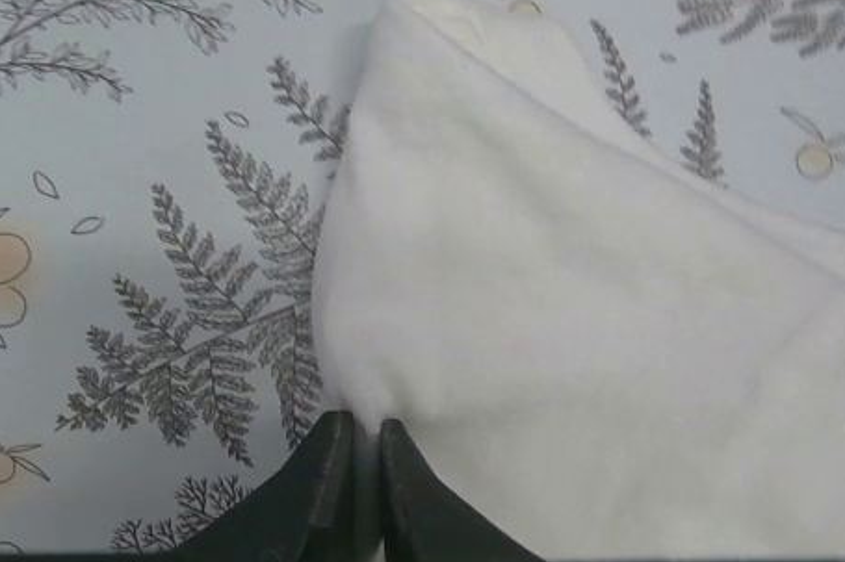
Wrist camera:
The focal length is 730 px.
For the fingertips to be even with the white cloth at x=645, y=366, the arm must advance 1.3 cm.
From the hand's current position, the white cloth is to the right.
